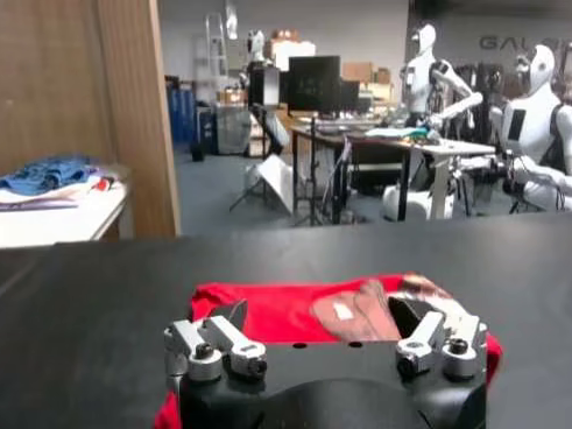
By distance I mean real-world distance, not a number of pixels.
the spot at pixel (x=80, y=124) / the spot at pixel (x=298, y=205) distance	241cm
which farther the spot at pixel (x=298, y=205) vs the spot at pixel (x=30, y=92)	the spot at pixel (x=298, y=205)
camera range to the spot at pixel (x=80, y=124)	133cm
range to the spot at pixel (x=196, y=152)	593cm
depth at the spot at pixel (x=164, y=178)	109cm
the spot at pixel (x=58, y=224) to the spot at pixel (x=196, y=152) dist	532cm
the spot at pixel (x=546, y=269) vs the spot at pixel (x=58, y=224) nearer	the spot at pixel (x=546, y=269)
